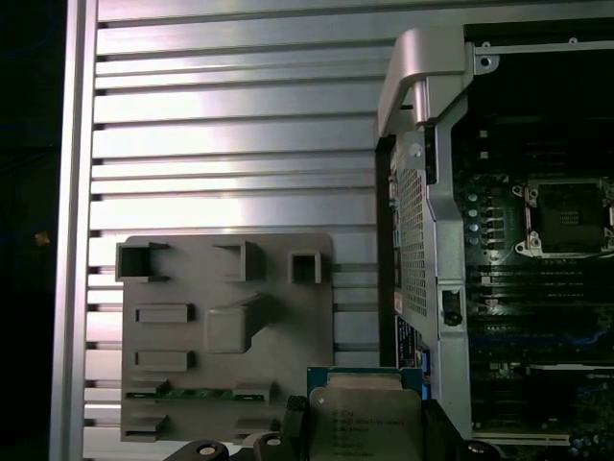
Prompt: Depth estimate for the spot at x=196, y=383, please. Round it.
Response: About 15 inches from the camera.

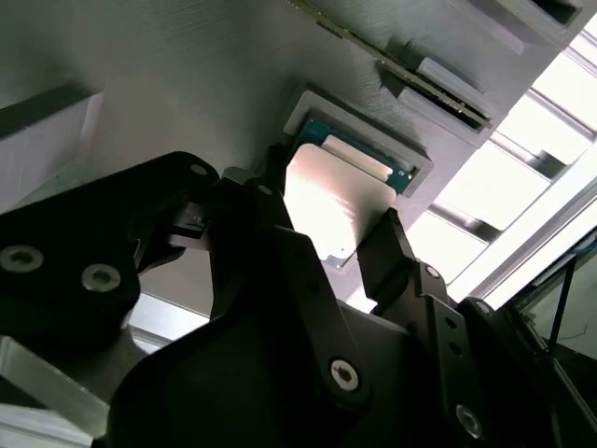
Prompt: Depth estimate for the spot at x=384, y=107, please. Round it.
Response: About 6 inches from the camera.

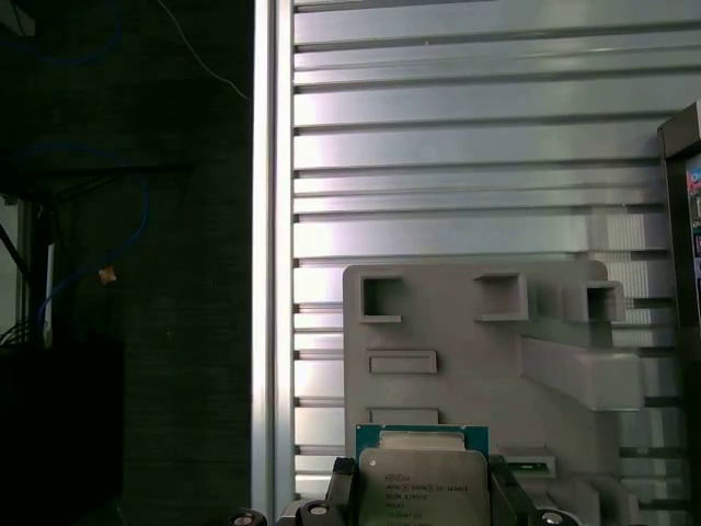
Prompt: Depth estimate for the cpu located at x=422, y=487, please. Round it.
Response: About 6 inches from the camera.

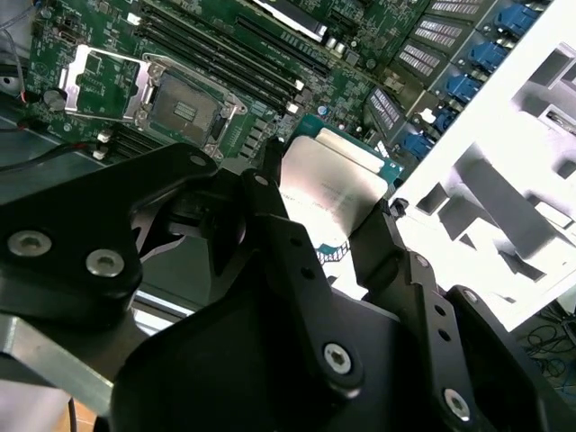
Prompt: Depth estimate for the cpu located at x=328, y=193, please. Round it.
Response: About 6 inches from the camera.

